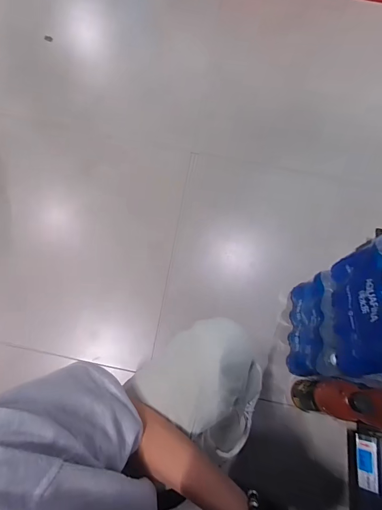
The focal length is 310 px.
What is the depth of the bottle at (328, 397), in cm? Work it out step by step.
Edge pixels: (290, 394), (360, 410)
Actual size ≈ 16.9 cm
Size in pixels = √((360 − 290)² + (410 − 394)²) = 72 px
Depth = focal length × actual size / size in pixels = 310 × 16.9 / 72 = 72.8 cm
